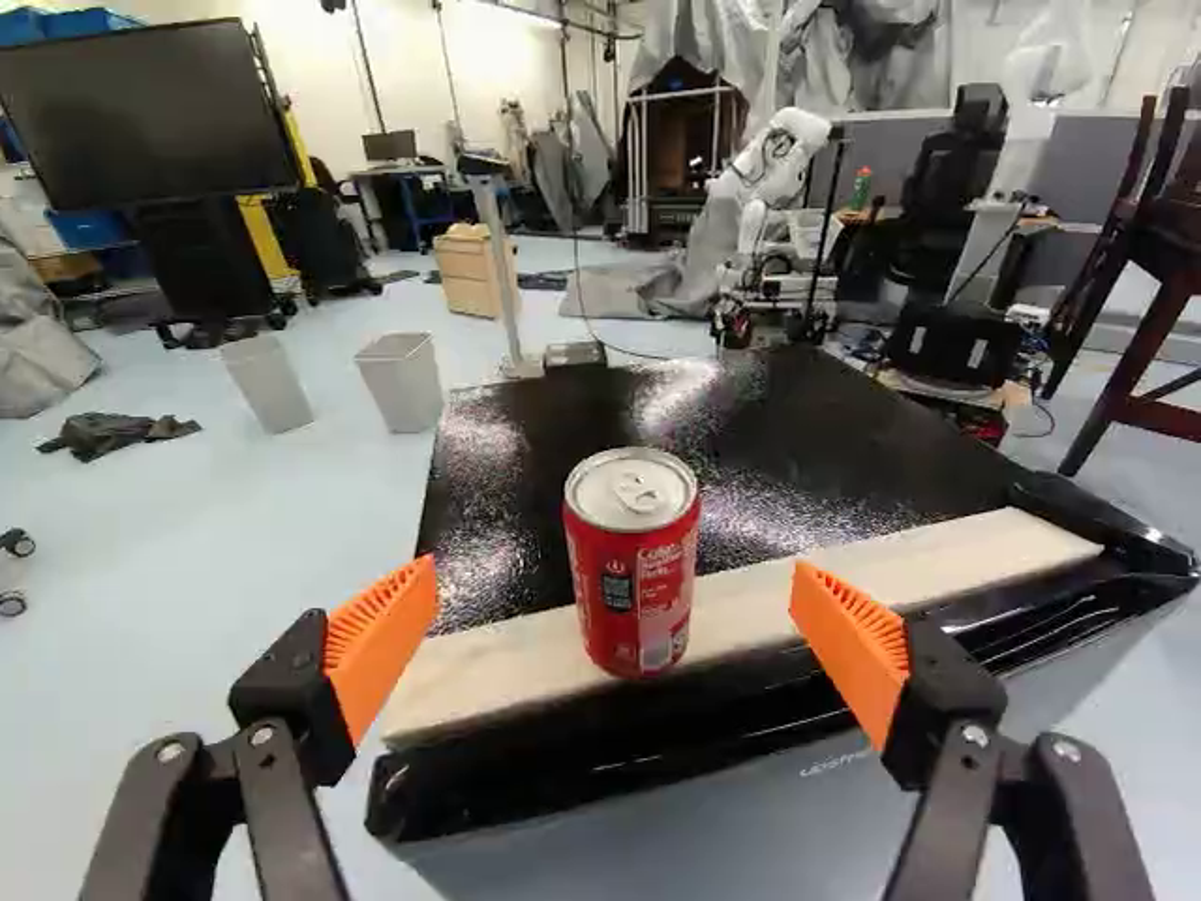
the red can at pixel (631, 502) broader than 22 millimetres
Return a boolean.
true

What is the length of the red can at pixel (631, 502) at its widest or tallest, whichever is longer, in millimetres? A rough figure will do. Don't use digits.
one hundred twelve millimetres

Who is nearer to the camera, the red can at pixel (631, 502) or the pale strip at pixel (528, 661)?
the red can

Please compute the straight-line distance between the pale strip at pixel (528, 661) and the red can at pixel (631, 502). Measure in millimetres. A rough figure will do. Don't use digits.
one hundred twenty-six millimetres

